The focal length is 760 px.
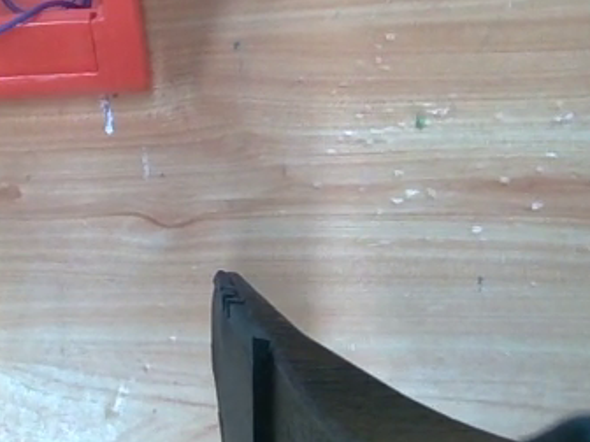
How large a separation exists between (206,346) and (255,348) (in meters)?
0.146

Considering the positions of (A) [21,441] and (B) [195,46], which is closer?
(A) [21,441]

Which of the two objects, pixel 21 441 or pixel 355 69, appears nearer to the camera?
pixel 21 441

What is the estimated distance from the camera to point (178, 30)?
0.267 m

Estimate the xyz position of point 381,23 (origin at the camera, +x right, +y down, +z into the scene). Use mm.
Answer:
(28, -67, 265)

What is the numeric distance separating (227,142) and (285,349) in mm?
163

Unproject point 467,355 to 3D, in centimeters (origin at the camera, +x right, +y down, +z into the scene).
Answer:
(5.0, 4.0, 24.5)

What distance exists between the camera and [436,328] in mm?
246

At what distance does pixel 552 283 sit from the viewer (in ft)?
0.815

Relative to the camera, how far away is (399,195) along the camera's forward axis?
0.834 feet

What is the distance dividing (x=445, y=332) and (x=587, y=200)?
5.9 cm

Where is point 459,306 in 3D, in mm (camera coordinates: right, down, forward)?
(48, 26, 248)

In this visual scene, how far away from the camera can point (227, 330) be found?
0.397 feet

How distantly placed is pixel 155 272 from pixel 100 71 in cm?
7.0

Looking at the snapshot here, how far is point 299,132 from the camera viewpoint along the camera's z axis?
0.848 feet

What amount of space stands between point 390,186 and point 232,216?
52 millimetres

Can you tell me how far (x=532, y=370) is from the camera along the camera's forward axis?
24.4cm

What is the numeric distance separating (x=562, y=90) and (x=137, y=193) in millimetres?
140

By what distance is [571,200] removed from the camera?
0.830 feet

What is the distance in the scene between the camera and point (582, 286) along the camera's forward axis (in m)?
0.248
